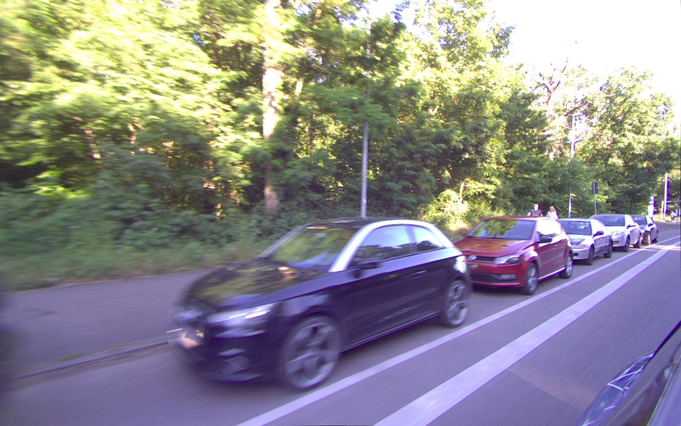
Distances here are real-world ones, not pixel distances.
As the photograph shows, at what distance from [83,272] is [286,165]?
5900 millimetres

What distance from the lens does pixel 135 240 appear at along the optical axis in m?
7.82

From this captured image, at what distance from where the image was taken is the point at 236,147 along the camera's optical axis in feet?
34.7

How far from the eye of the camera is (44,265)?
6172 millimetres

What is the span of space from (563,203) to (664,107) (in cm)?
2920

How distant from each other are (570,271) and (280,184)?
308 inches

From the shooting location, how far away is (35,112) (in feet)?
27.4

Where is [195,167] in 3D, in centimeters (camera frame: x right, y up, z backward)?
(-391, 112, -980)

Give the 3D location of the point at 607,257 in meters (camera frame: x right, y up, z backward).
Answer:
(8.85, -1.53, -11.49)

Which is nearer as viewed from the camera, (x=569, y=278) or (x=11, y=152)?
(x=569, y=278)

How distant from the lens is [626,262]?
10.3 meters

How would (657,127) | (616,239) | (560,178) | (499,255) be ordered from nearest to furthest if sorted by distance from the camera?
(499,255), (616,239), (560,178), (657,127)

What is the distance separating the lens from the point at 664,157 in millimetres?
43499

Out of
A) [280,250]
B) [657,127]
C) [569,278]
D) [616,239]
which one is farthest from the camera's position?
[657,127]

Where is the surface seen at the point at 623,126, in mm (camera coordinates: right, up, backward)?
(34925, 9586, -42737)

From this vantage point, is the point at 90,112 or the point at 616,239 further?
the point at 616,239

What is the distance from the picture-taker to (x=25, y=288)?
579 centimetres

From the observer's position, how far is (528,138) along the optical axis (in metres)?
24.8

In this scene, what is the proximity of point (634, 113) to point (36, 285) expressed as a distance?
5838cm

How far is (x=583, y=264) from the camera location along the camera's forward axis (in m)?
10.0

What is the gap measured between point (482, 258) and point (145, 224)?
24.0 ft

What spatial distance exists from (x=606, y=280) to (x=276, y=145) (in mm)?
8512

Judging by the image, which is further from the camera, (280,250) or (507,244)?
(507,244)
